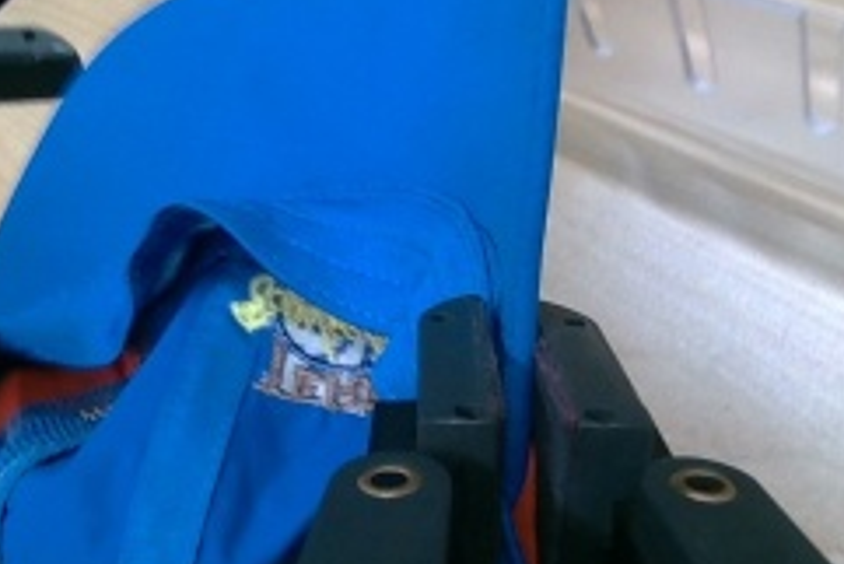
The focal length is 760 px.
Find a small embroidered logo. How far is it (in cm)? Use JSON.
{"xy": [323, 352], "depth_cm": 17.8}
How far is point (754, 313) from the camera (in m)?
0.224
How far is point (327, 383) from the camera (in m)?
0.174
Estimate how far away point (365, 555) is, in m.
0.063
